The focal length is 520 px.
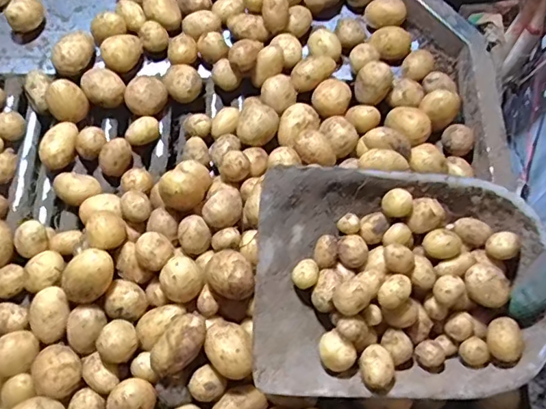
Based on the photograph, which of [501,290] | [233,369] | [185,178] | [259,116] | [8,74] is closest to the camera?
[501,290]

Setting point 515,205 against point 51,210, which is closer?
point 515,205

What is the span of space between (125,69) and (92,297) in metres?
0.283

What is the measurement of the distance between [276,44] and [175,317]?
1.145 ft

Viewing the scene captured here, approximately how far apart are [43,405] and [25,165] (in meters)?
0.273

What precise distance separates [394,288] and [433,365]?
0.254 feet

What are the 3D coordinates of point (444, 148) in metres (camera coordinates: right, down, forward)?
(0.199, -0.065, 0.606)

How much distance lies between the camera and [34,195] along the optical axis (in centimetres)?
59.5

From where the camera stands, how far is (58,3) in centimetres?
69.4

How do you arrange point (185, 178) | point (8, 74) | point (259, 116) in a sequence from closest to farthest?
point (185, 178)
point (259, 116)
point (8, 74)

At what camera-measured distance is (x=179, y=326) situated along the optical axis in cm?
47.2

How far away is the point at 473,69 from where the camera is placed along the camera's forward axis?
2.028 feet

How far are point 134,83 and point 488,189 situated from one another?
40.2cm

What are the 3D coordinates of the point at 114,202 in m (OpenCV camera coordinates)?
(-0.167, -0.002, 0.548)

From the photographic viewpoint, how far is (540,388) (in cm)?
47.9

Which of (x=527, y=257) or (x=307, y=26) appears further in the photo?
(x=307, y=26)

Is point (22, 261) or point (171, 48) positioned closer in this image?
point (22, 261)

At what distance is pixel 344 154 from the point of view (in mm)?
590

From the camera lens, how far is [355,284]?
410mm

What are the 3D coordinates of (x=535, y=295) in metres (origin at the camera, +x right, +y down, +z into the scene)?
(0.210, 0.073, 0.417)

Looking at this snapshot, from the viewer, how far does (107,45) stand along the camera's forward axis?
615mm

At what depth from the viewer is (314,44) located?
645mm

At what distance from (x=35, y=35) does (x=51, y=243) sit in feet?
0.977
